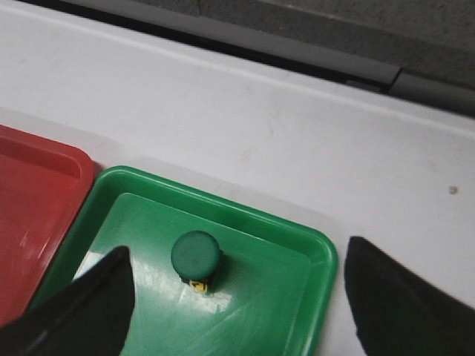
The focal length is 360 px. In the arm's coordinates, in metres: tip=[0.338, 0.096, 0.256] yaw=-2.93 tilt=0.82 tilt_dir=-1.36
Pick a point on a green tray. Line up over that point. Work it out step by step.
Green tray: at (264, 308)
Going straight down, the gripper lands at: (246, 323)
Offset right in the image ~ 0.017 m
Offset up in the image ~ 0.013 m
Image right, in the arm's axes = (cos(yaw), sin(yaw)) = (cos(-2.93), sin(-2.93)) = (-0.978, -0.210)
Image up, in the arm's axes = (-sin(yaw), cos(yaw)) = (0.210, -0.978)
Move = offset right * image right + offset up * image up = 0.017 * (-0.978, -0.210) + 0.013 * (0.210, -0.978) = (-0.014, -0.016) m
Target = tip + move = (0.338, 0.096) + (-0.014, -0.016) = (0.324, 0.080) m
Distance to move = sqrt((-0.014)**2 + (-0.016)**2) = 0.021 m
Already lined up (within 0.02 m)? 0.021 >= 0.02, so no
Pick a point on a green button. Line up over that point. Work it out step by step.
Green button: at (195, 251)
Going straight down, the gripper lands at: (246, 323)
Offset right in the image ~ -0.038 m
Offset up in the image ~ 0.046 m
Image right, in the arm's axes = (cos(yaw), sin(yaw)) = (cos(-2.93), sin(-2.93)) = (-0.978, -0.210)
Image up, in the arm's axes = (-sin(yaw), cos(yaw)) = (0.210, -0.978)
Move = offset right * image right + offset up * image up = -0.038 * (-0.978, -0.210) + 0.046 * (0.210, -0.978) = (0.047, -0.037) m
Target = tip + move = (0.338, 0.096) + (0.047, -0.037) = (0.385, 0.059) m
Distance to move = sqrt(0.047**2 + (-0.037)**2) = 0.060 m
Already lined up (within 0.02 m)? 0.060 >= 0.02, so no
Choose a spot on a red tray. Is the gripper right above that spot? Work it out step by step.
Red tray: at (47, 174)
Going straight down, the gripper lands at: (246, 323)
Offset right in the image ~ -0.211 m
Offset up in the image ~ 0.152 m
Image right, in the arm's axes = (cos(yaw), sin(yaw)) = (cos(-2.93), sin(-2.93)) = (-0.978, -0.210)
Image up, in the arm's axes = (-sin(yaw), cos(yaw)) = (0.210, -0.978)
Move = offset right * image right + offset up * image up = -0.211 * (-0.978, -0.210) + 0.152 * (0.210, -0.978) = (0.238, -0.104) m
Target = tip + move = (0.338, 0.096) + (0.238, -0.104) = (0.576, -0.008) m
Distance to move = sqrt(0.238**2 + (-0.104)**2) = 0.260 m
Lined up (within 0.02 m)? 0.260 >= 0.02, so no
